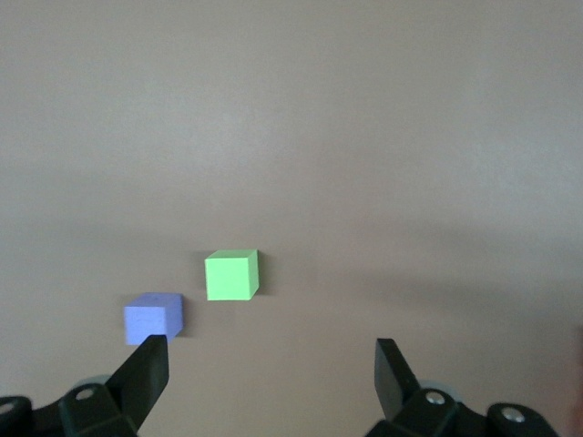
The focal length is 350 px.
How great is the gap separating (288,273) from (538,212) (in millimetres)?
372

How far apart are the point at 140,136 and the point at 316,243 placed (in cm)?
31.3

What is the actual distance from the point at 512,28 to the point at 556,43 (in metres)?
0.060

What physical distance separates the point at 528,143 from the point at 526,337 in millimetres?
286

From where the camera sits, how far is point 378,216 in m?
0.519

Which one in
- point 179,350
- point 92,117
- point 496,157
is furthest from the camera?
point 179,350

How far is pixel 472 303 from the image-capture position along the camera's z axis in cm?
52.5

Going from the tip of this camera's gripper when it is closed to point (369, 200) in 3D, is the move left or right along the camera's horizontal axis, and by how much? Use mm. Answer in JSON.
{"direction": "right", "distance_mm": 120}

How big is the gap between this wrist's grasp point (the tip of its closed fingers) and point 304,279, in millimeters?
380

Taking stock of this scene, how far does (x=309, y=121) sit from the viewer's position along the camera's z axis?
0.510m

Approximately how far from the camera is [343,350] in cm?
55.2

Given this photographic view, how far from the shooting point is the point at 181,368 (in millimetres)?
582

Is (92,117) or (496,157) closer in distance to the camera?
(496,157)

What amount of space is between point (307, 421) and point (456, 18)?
0.644 meters

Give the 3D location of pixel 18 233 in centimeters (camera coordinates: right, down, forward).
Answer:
(-45.2, 1.8, 57.3)

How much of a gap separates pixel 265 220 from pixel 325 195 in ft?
0.322

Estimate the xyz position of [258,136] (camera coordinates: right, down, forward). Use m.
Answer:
(-0.053, -0.127, 0.519)

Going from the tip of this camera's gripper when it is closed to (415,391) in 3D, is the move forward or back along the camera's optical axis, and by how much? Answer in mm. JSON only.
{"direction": "back", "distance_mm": 51}

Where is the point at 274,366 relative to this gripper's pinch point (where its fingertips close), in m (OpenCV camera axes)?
(-0.021, 0.169, 0.402)

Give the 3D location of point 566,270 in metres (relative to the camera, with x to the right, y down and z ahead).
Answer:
(0.394, 0.070, 0.507)

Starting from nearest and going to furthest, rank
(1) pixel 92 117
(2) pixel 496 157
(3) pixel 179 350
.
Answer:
(2) pixel 496 157 → (1) pixel 92 117 → (3) pixel 179 350

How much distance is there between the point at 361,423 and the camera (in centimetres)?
56.6

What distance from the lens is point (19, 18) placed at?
52.6 cm

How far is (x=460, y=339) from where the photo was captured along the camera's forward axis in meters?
0.534

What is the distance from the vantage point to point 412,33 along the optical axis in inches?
19.03

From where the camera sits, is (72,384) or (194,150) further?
(72,384)
